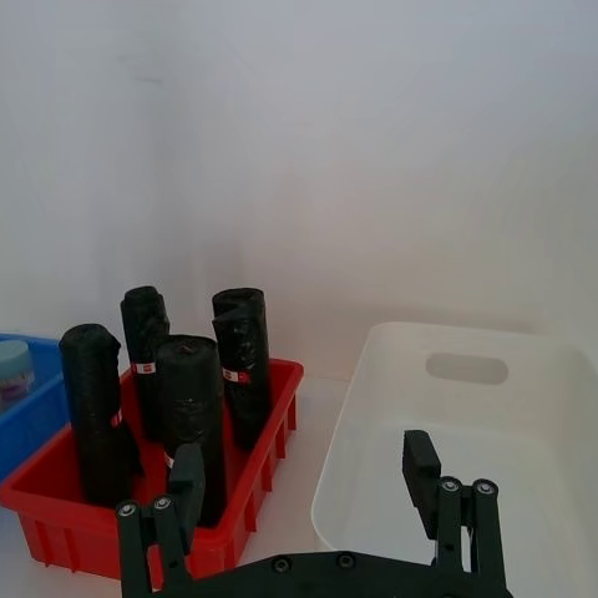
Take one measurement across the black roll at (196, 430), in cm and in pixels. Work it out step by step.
Real size: about 4.1 cm
Edges: (165, 433), (222, 428)
Apparent size = sqrt((222 - 165)^2 + (433 - 428)^2) = 57 px
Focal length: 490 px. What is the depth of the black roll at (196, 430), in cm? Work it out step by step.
Distance = focal length * real size / apparent size = 490 * 4.1 / 57 = 35.2 cm
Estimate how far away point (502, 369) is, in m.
0.48
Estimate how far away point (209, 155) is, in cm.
55.5
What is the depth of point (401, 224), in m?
0.52
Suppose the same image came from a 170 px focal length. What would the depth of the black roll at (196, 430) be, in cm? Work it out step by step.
Distance = focal length * real size / apparent size = 170 * 4.1 / 57 = 12.2 cm
